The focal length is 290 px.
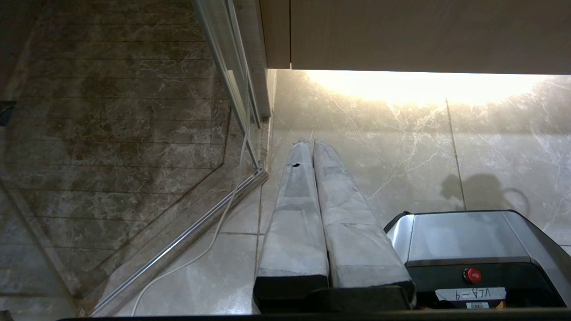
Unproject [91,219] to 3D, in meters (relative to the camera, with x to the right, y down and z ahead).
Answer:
(-0.519, 0.144, 0.798)

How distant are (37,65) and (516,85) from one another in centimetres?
164.0

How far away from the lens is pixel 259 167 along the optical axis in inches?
32.80

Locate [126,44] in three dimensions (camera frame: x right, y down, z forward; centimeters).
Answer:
(-55.2, -44.1, 103.8)

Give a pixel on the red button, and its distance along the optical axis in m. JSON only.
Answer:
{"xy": [471, 274], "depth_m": 0.535}

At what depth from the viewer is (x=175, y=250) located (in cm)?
77.2

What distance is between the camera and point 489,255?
54.3 cm

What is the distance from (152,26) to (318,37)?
725 mm

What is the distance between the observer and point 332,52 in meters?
0.690

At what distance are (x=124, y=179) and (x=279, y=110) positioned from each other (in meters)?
0.511

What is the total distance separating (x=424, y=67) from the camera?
72.3cm

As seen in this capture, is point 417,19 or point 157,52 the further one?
point 157,52

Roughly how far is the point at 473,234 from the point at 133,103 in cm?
99.9

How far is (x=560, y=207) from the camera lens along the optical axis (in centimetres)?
81.3

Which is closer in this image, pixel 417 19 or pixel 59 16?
pixel 417 19

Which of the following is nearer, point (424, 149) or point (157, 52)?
point (424, 149)

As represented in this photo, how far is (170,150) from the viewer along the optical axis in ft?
2.894

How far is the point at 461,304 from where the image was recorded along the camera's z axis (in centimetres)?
53.2
